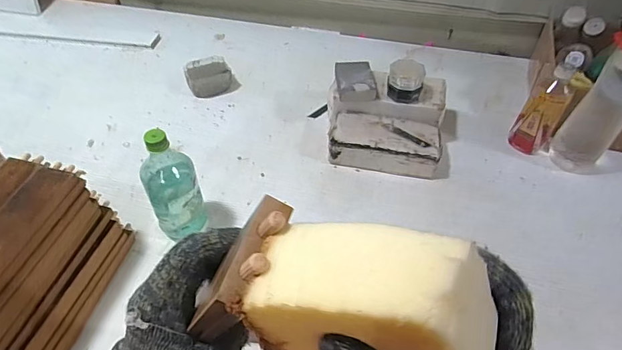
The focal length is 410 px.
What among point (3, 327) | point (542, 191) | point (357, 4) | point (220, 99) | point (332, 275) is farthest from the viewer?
point (357, 4)

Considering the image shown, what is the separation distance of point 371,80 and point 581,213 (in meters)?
0.455

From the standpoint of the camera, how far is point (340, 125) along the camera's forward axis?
2.663 feet

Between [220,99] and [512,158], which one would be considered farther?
[220,99]

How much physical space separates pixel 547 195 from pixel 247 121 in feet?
2.034

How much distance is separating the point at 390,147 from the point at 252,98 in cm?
36.9

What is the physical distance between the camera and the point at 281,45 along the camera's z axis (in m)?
1.140

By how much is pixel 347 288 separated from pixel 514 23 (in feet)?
3.754

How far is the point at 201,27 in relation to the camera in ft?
3.909

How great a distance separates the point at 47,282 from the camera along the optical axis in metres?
0.524

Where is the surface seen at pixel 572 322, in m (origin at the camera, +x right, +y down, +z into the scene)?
(0.381, 0.216, 0.602)

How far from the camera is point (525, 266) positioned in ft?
2.218

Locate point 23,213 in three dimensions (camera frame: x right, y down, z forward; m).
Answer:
(-0.360, 0.049, 0.506)

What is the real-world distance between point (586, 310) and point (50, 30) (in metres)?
1.436

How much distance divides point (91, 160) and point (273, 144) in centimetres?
36.8

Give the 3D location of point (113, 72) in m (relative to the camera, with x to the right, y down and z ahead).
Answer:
(-0.494, -0.255, 1.032)

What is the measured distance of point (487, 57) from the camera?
111.6cm

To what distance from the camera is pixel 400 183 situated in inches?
31.34

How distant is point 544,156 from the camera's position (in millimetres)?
851

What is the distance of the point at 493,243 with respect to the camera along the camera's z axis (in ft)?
2.343

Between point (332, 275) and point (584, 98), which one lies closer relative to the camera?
point (332, 275)

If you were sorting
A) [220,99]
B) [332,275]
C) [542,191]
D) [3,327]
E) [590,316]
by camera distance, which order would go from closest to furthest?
[332,275] < [3,327] < [590,316] < [542,191] < [220,99]

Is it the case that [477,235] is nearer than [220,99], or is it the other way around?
[477,235]
